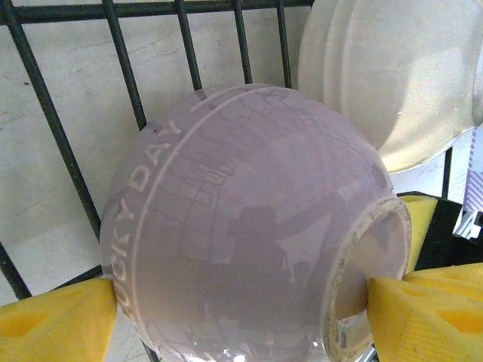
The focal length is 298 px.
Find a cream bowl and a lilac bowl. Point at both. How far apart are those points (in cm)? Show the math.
Cream bowl: at (385, 76), depth: about 11.9 cm
Lilac bowl: at (242, 225), depth: about 7.3 cm
Offset in the image plane: about 8.0 cm
Depth offset = 11.9 - 7.3 = 4.6 cm
Distance = sqrt(offset in the image plane^2 + depth offset^2) = sqrt(8.0^2 + 4.6^2) = 9.2 cm
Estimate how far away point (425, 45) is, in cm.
11.4
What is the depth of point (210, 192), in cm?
7.6
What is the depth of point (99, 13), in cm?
8.7
